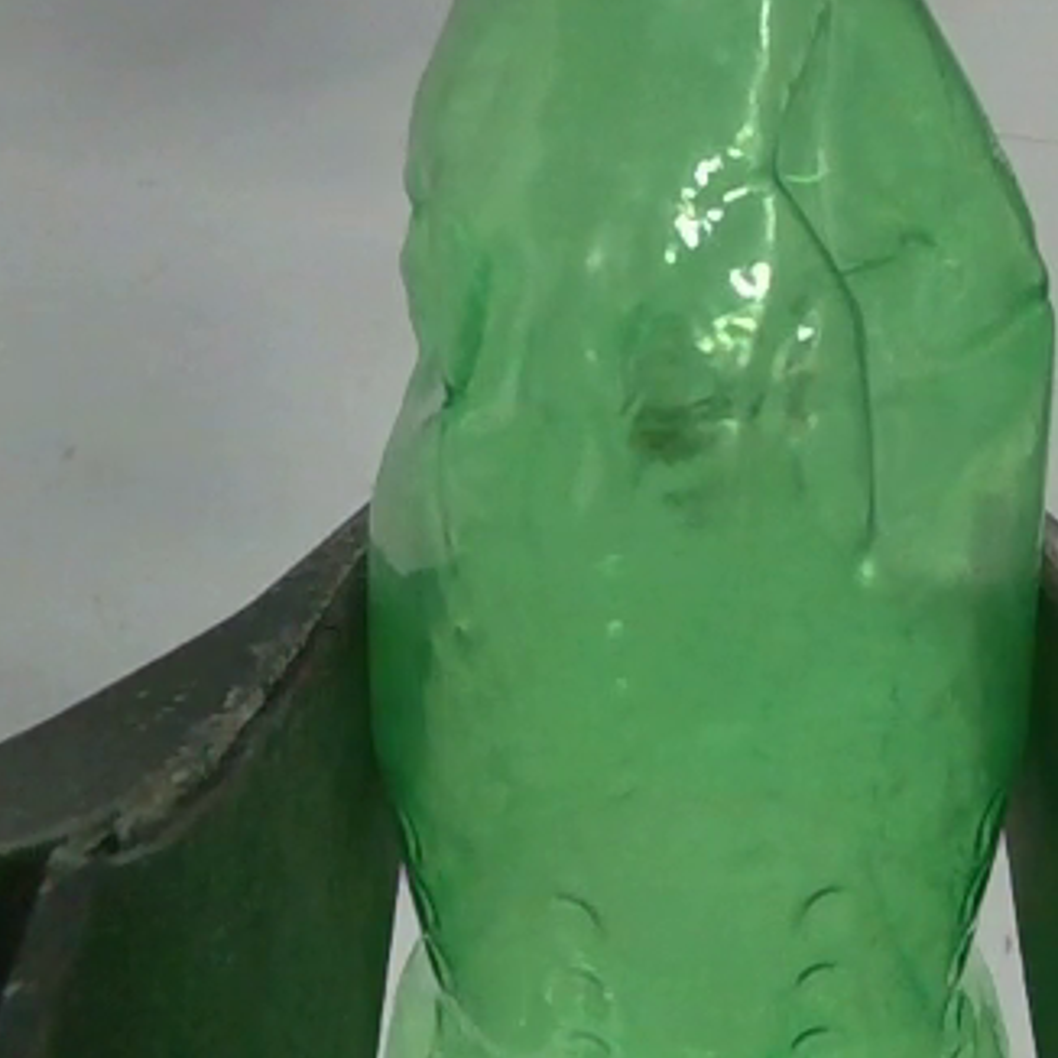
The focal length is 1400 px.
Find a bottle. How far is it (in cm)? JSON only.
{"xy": [709, 494], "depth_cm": 9.2}
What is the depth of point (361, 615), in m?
0.11
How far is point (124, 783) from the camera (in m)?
0.07
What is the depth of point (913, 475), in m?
0.10
